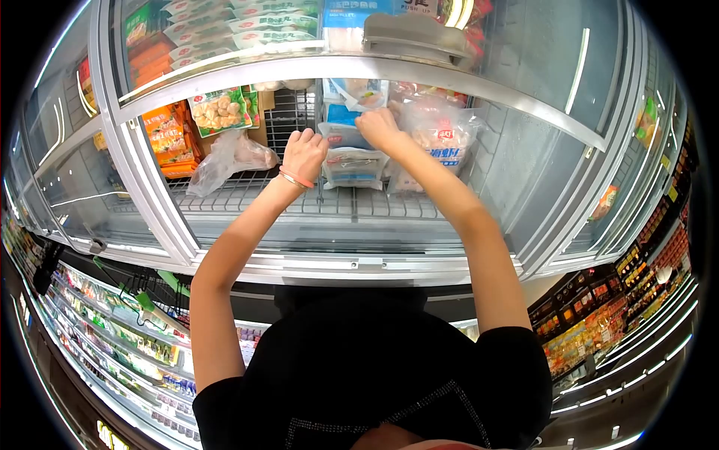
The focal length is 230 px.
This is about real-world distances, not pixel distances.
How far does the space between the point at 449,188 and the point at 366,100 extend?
0.289 m

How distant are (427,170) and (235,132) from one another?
539 mm

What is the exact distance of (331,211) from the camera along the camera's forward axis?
23.43 inches

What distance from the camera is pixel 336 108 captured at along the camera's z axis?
0.504 m

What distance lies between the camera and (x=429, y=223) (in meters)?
0.594

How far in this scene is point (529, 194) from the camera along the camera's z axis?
35.3 cm

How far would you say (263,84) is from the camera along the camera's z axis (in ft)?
1.551

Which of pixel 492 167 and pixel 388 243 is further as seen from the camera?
pixel 388 243

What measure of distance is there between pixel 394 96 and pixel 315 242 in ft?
1.357

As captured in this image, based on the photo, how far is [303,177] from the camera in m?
0.371

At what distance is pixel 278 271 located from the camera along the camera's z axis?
0.373m

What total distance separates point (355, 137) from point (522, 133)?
0.377 m

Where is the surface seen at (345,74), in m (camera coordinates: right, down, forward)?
(-0.008, -0.131, 0.171)

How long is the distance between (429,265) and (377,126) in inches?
10.49

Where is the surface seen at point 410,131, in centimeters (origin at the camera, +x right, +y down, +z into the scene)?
(12.2, -20.4, 46.9)

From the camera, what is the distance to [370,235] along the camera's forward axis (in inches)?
23.10

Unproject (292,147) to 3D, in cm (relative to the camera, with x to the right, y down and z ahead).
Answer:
(-10.7, -13.1, 36.8)

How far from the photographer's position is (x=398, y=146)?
36.3 cm

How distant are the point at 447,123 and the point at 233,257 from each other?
50.2 cm
